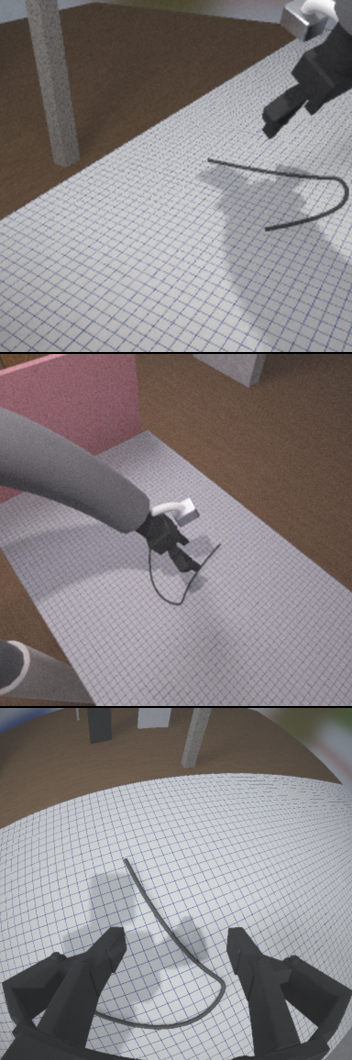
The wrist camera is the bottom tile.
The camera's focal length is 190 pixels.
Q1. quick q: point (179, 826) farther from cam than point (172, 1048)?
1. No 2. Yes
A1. 2.

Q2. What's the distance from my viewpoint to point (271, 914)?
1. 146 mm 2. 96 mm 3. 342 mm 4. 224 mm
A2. 4.

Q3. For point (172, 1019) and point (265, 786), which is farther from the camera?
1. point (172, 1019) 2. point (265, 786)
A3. 2.

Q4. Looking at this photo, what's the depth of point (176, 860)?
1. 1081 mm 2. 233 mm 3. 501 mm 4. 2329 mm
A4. 2.

